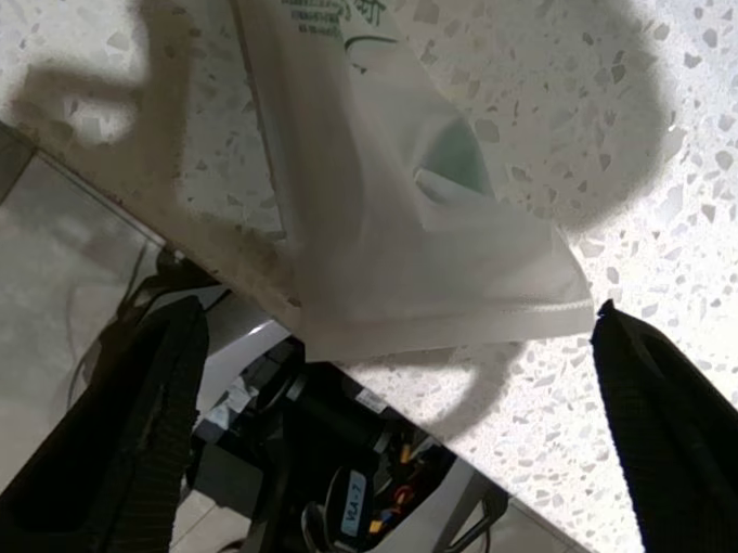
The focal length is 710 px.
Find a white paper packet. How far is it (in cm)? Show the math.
Pixel: (432, 270)
Opposite edges: (383, 4), (450, 346)
Apparent span = √((450 − 383)² + (346 − 4)²) = 349 px
Actual span ≈ 6.8 cm
Depth = focal length × actual span ÷ apparent span = 710 × 6.8 ÷ 349 = 13.8 cm
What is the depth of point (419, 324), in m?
0.147
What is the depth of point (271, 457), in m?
1.020
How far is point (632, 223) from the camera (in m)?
0.165
